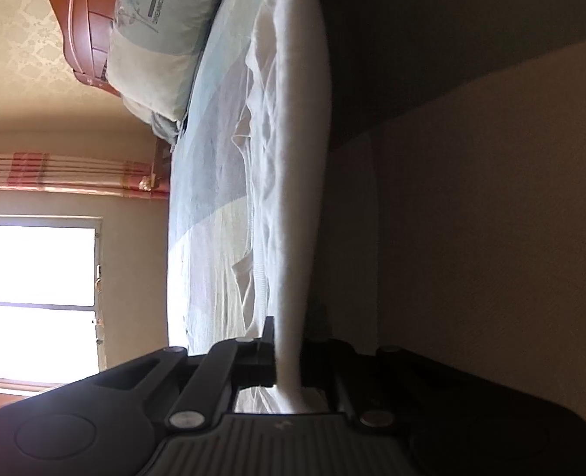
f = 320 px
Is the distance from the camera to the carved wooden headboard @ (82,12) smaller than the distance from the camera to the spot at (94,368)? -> yes
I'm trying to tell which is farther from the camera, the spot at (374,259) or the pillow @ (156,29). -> pillow @ (156,29)
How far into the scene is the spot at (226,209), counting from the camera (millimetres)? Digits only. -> 443
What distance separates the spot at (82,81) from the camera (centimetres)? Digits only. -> 135.0
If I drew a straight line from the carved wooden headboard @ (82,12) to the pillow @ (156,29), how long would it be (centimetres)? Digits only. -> 58.4
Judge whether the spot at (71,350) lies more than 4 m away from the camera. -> no
